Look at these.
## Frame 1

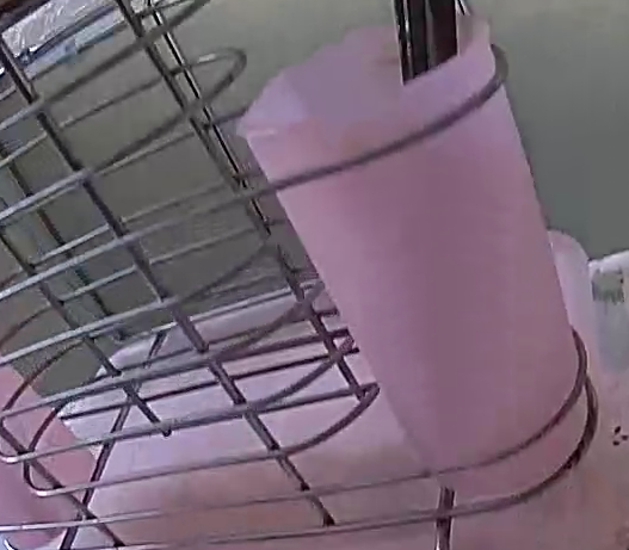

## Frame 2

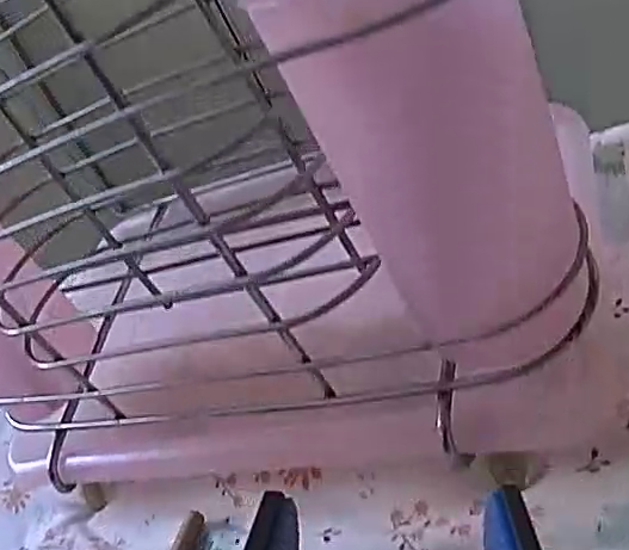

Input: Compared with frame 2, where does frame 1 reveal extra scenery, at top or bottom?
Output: top
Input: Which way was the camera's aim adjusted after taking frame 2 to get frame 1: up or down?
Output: up
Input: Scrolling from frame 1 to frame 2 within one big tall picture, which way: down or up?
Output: down
